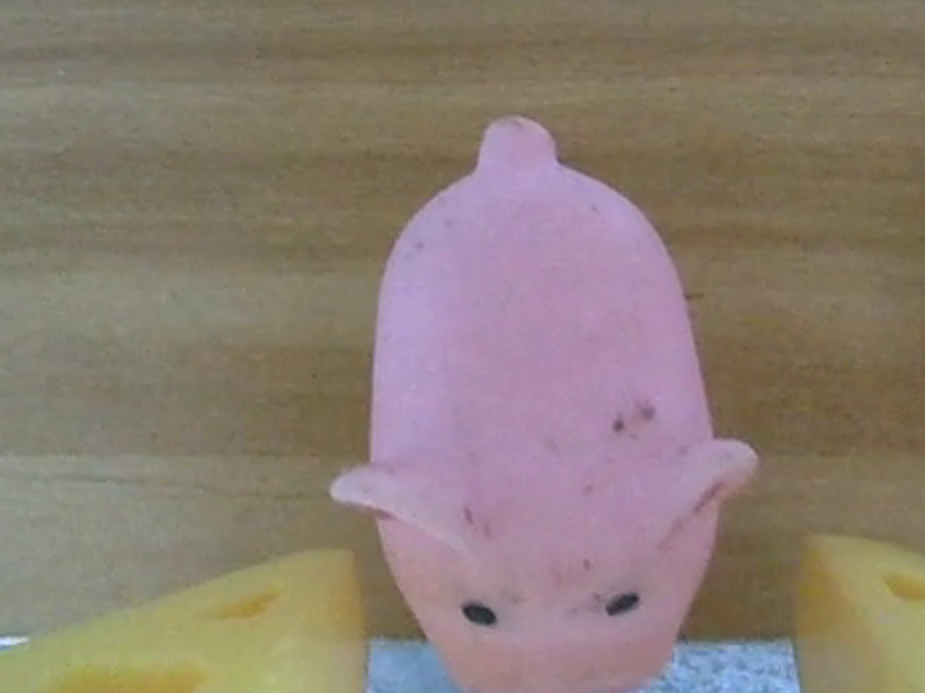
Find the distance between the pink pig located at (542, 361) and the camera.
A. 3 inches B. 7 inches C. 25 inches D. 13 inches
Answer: A
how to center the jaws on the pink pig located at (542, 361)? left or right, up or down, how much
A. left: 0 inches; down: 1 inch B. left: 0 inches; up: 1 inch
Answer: B
